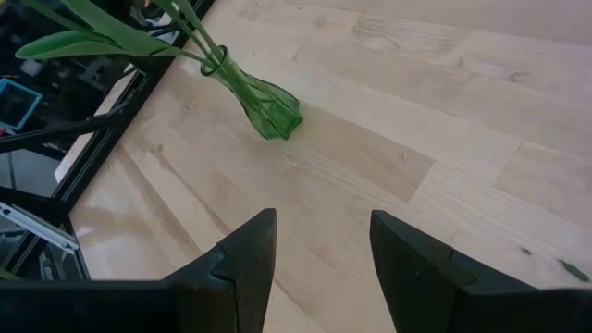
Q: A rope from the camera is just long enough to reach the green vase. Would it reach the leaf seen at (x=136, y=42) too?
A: yes
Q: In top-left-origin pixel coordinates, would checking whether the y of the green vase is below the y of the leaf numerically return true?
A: no
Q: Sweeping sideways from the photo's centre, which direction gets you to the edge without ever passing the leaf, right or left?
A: right
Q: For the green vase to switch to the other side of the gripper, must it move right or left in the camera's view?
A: right
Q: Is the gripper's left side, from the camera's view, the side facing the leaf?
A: yes
